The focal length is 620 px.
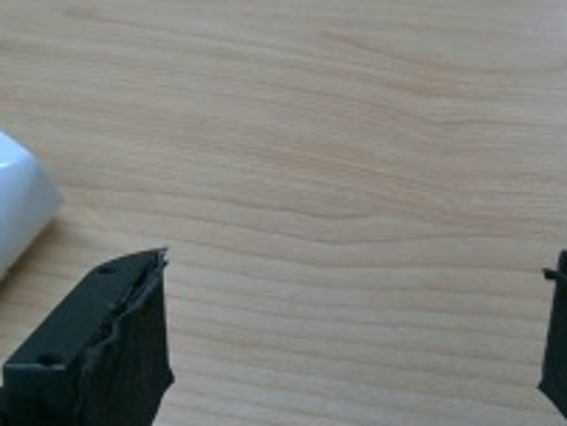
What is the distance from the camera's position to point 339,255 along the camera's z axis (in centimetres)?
17.9

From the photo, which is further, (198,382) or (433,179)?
(433,179)

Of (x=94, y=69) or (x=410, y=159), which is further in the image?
(x=94, y=69)

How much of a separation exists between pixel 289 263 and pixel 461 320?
0.167 feet

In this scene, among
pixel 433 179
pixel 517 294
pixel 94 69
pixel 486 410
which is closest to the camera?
pixel 486 410

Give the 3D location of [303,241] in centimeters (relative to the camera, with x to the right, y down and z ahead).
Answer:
(0.6, 0.9, 18.4)

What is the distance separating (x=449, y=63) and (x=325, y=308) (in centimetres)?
12.2

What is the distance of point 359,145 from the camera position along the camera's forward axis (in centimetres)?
21.0

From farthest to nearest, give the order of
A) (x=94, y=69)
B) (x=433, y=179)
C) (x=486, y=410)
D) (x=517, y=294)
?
(x=94, y=69) → (x=433, y=179) → (x=517, y=294) → (x=486, y=410)

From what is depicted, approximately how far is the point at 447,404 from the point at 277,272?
0.195 ft

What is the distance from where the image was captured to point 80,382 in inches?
2.62

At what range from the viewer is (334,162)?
206 mm

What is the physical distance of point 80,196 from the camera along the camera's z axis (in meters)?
0.20

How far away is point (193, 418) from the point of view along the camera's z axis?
14.8cm

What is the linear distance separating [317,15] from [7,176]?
0.503 ft

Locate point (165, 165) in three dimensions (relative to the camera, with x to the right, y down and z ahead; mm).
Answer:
(-39, -16, 209)

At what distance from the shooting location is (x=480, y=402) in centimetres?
14.7

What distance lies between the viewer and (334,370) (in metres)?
0.15

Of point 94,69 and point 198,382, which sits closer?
point 198,382

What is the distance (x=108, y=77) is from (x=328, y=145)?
0.09 metres

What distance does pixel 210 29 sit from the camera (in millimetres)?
263

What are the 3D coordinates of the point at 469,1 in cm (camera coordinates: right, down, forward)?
(8.1, -9.1, 26.7)

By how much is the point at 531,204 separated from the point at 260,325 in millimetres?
93
